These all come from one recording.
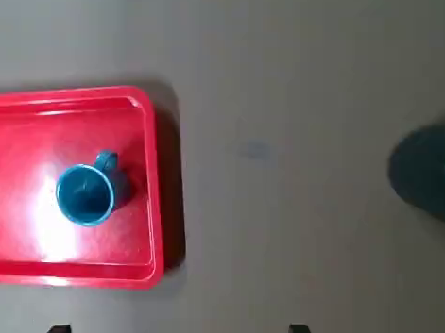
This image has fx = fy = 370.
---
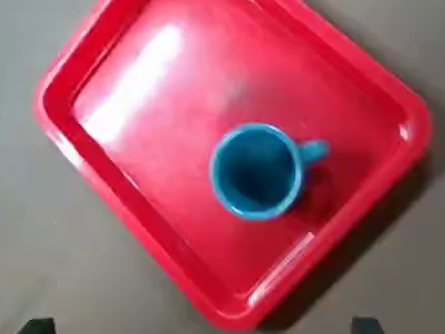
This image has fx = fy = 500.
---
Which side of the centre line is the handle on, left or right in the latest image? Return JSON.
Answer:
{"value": "right"}
